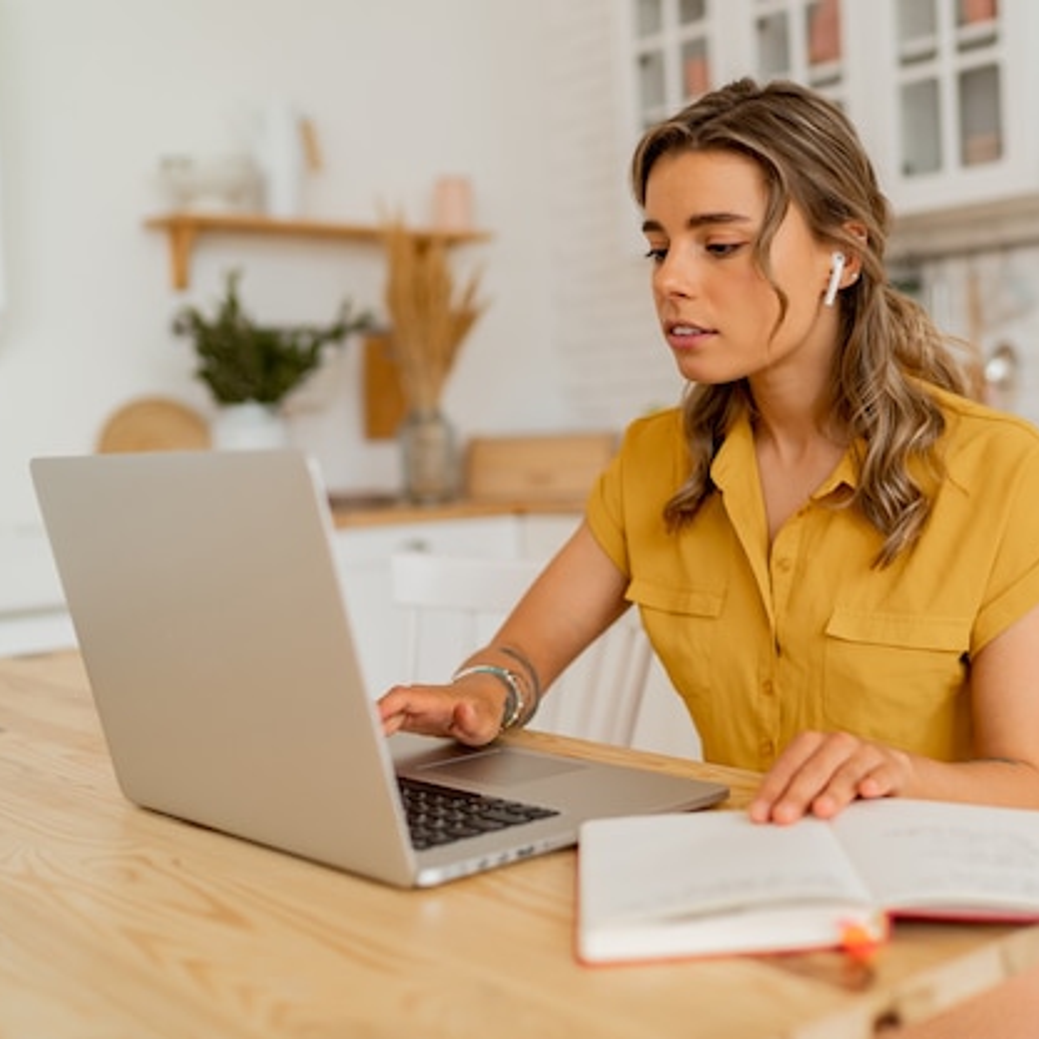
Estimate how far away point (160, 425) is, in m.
3.78
